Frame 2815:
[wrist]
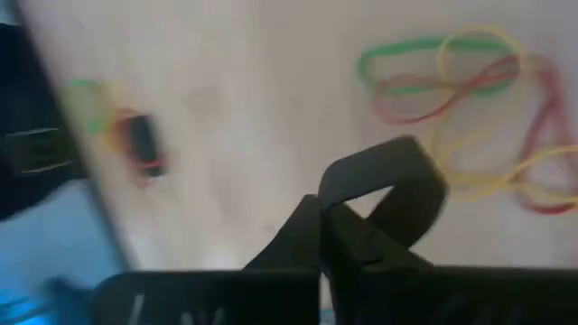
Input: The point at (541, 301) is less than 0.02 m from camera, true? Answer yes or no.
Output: no
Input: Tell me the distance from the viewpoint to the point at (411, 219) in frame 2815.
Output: approximately 0.093 m
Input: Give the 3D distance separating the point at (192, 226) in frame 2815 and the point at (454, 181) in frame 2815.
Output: approximately 0.242 m
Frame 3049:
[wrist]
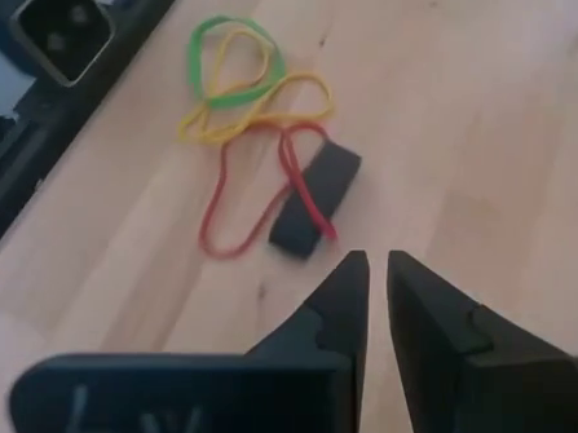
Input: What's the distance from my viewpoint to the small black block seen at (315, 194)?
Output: approximately 0.192 m
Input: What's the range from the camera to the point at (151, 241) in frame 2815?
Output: approximately 0.350 m
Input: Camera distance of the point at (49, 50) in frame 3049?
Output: approximately 0.203 m
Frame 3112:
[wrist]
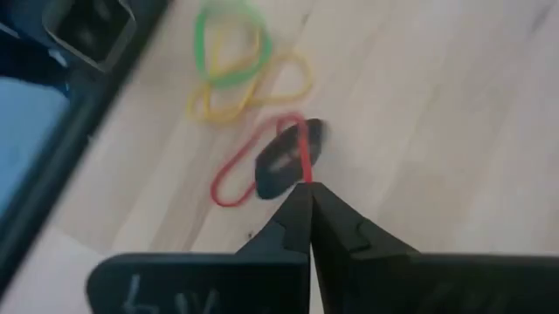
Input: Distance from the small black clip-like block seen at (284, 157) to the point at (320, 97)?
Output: approximately 0.049 m
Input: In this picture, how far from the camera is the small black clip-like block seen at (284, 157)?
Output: approximately 0.165 m
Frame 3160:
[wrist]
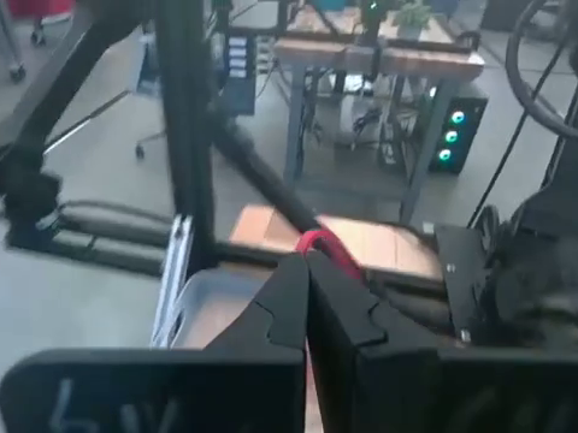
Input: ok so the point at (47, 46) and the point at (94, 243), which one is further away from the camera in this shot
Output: the point at (47, 46)
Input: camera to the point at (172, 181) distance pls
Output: approximately 0.389 m
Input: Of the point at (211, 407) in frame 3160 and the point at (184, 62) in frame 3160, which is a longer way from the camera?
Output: the point at (184, 62) in frame 3160
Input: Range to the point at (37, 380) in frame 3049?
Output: approximately 0.036 m
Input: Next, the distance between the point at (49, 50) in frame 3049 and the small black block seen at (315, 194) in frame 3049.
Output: approximately 0.138 m
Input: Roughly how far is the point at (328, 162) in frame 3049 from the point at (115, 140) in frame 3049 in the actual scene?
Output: approximately 0.112 m
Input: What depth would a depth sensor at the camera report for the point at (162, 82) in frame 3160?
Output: approximately 0.330 m
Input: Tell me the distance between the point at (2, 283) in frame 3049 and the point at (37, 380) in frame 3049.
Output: approximately 0.201 m
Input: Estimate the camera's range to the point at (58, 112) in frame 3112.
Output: approximately 0.190 m
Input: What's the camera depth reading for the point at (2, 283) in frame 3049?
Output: approximately 0.204 m
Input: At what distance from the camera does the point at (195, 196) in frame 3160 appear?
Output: approximately 0.399 m
